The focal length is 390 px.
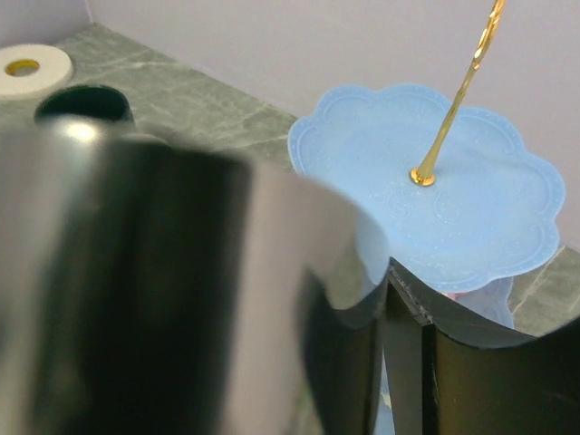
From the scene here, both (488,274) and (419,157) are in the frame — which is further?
(419,157)

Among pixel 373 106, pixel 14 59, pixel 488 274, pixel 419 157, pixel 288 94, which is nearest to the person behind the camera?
pixel 488 274

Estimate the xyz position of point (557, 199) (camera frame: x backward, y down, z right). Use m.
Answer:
(-0.203, -0.010, 0.147)

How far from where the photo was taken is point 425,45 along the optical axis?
0.402 meters

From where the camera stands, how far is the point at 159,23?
1.993ft

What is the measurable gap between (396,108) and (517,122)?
0.219 metres

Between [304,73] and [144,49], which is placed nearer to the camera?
[304,73]

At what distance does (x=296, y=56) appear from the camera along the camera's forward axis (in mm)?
503

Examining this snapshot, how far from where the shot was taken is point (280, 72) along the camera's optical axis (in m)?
0.534

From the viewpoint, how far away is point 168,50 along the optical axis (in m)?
0.633

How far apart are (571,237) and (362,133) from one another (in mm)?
360

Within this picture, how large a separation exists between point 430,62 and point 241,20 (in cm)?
25.5

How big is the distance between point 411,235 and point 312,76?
14.46 inches

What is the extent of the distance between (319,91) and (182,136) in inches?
7.44

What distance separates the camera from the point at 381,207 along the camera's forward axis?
20.9 cm

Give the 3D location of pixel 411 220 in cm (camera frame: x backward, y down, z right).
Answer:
(-20.3, 0.2, 6.5)

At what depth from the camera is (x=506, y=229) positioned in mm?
198

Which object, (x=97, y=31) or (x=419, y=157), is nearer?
(x=419, y=157)

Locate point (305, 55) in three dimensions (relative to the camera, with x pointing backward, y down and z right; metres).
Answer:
(-0.494, -0.204, 0.021)

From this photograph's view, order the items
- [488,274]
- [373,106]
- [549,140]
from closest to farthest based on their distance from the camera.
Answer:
1. [488,274]
2. [373,106]
3. [549,140]

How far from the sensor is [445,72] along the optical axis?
1.334 feet

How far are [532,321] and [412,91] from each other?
0.286 m

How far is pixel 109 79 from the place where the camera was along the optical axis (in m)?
0.592
